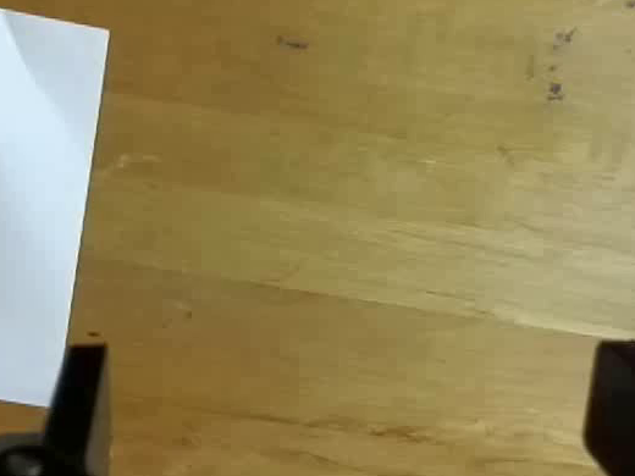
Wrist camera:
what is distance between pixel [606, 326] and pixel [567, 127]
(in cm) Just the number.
12.2
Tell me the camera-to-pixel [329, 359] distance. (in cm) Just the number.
51.5
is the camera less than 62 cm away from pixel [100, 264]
Yes.
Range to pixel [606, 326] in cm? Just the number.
52.7
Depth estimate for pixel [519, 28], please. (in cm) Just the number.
45.2
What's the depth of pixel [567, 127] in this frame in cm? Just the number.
47.6
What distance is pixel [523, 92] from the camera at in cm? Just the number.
46.5
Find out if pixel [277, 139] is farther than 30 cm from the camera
Yes.
